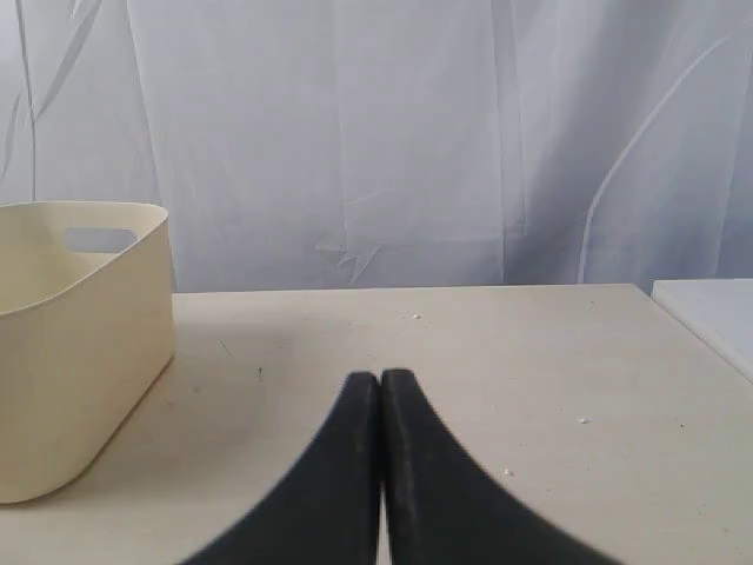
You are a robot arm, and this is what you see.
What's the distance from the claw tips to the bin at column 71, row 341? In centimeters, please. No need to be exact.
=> 32 centimeters
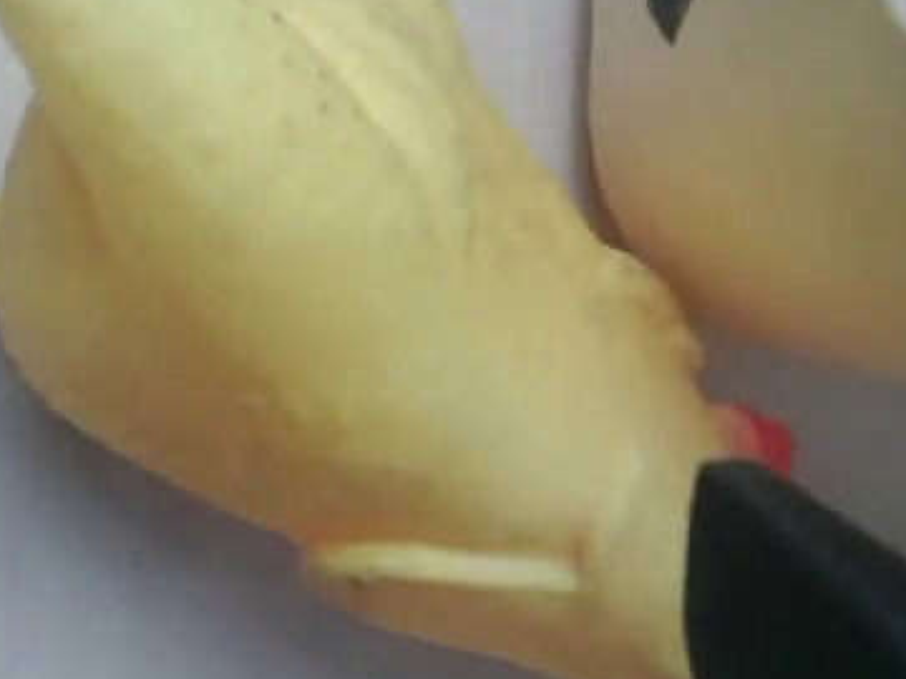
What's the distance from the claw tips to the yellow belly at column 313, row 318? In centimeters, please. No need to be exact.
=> 3 centimeters
